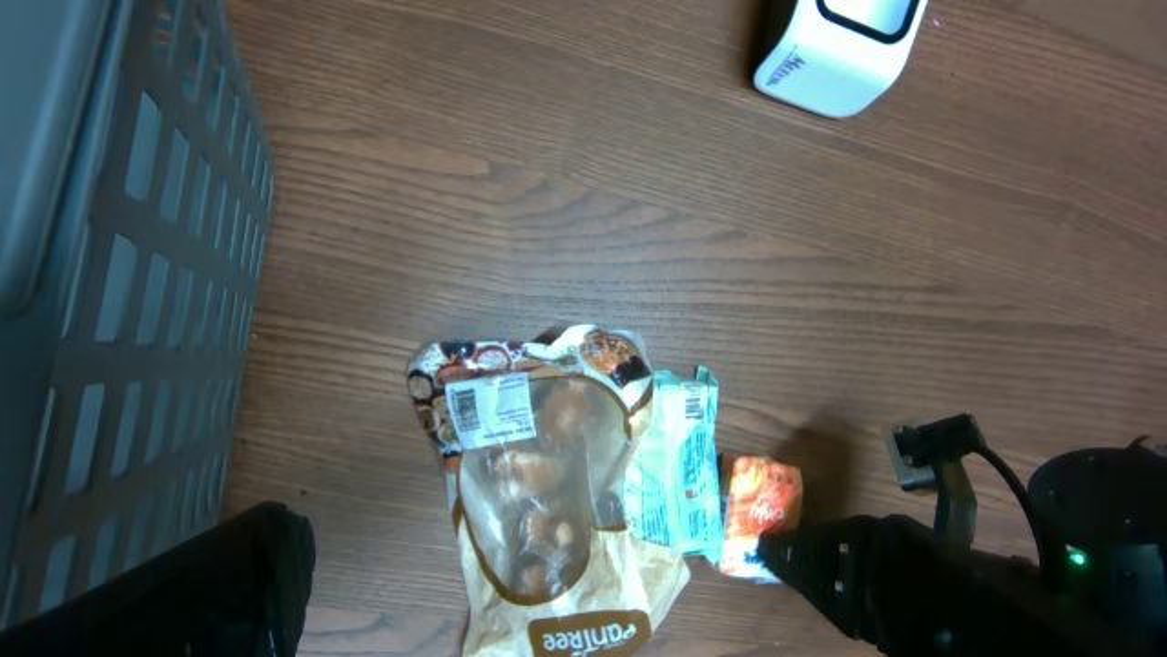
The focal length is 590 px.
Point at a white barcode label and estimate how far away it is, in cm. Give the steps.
Pixel: (493, 417)
Edges: (451, 417), (529, 405)
Size in pixels = √((529 − 451)² + (417 − 405)²) = 79 px
Actual size ≈ 4.6 cm
Distance = focal length × actual size / size in pixels = 590 × 4.6 / 79 = 34.4 cm
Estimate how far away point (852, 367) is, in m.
0.440
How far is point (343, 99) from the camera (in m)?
0.362
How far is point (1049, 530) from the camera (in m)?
0.248
